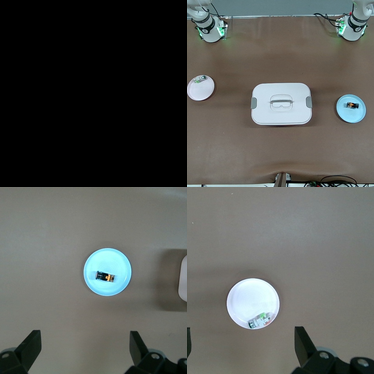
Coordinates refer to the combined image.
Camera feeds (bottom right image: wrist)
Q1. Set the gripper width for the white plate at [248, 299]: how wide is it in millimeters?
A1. About 184 mm

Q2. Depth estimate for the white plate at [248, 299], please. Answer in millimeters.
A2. About 626 mm

